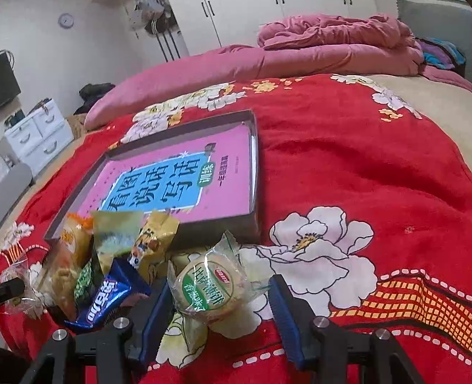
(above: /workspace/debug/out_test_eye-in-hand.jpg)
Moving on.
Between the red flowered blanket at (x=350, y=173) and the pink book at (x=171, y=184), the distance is 21.9 cm.
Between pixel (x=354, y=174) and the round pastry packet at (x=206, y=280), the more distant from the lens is pixel (x=354, y=174).
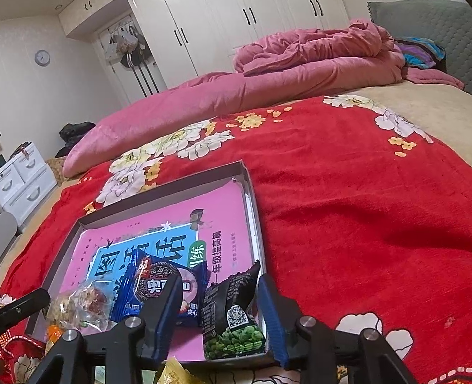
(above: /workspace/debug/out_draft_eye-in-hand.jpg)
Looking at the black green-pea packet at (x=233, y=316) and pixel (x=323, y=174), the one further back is pixel (x=323, y=174).
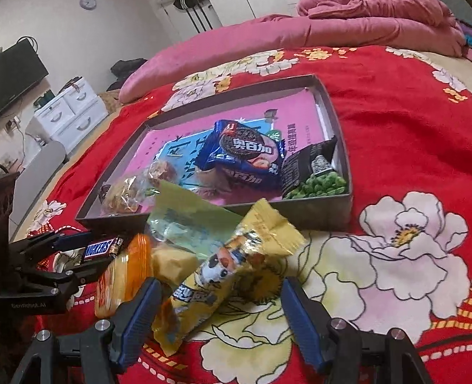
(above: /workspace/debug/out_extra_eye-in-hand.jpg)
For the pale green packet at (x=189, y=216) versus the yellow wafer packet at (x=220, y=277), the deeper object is the pale green packet.
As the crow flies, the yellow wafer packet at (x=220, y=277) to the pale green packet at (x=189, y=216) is 5.6 cm.
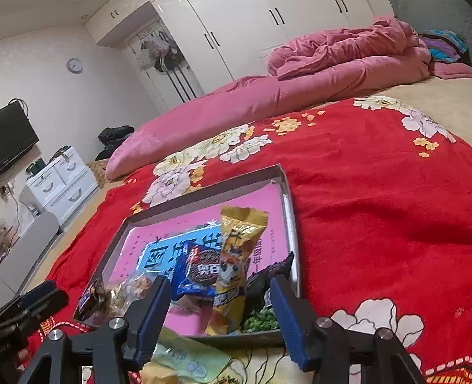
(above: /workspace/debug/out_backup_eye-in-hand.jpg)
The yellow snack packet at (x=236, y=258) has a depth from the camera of 14.8 cm.
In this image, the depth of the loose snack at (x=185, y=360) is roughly 14.1 cm.
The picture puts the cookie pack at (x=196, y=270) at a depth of 18.6 cm.
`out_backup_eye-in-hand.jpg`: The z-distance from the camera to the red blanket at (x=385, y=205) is 18.8 cm.
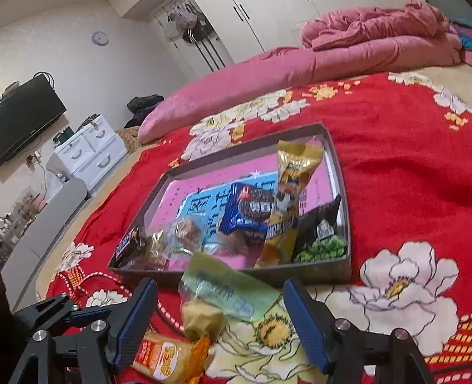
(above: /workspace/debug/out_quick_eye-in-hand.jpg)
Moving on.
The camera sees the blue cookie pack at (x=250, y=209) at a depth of 20.4 cm.
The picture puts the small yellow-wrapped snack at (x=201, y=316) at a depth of 15.4 cm.
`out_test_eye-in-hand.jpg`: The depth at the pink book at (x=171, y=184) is 27.8 cm.
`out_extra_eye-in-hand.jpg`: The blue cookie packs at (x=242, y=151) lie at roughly 17.6 cm from the camera.
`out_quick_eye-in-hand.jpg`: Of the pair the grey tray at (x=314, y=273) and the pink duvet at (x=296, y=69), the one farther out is the pink duvet.
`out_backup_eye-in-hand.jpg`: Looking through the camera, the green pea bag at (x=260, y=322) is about 14.5 cm away.
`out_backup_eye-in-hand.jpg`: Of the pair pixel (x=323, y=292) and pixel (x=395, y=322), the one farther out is pixel (x=323, y=292).
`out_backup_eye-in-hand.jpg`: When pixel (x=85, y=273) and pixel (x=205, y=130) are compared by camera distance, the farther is pixel (x=205, y=130).
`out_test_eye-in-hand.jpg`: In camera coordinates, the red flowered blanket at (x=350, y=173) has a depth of 22.3 cm.
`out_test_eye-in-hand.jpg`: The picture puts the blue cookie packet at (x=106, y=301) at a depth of 10.8 cm.
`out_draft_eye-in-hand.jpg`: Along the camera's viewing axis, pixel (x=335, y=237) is 17.6 cm out.
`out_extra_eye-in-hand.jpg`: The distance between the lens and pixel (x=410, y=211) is 11.3 cm.
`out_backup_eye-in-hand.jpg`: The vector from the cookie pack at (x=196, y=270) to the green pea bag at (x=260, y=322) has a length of 7.4 cm.
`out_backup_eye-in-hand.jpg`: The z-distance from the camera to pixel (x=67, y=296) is 14.2 cm.
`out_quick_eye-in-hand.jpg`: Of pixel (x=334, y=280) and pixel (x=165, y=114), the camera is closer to pixel (x=334, y=280).
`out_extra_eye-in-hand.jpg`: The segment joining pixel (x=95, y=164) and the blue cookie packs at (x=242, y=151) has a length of 37.4 cm.
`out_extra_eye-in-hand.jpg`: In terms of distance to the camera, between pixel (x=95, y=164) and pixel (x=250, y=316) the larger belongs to pixel (x=95, y=164).
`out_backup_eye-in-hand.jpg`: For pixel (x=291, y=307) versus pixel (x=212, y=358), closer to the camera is pixel (x=291, y=307).
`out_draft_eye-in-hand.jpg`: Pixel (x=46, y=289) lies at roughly 20.2 cm from the camera.
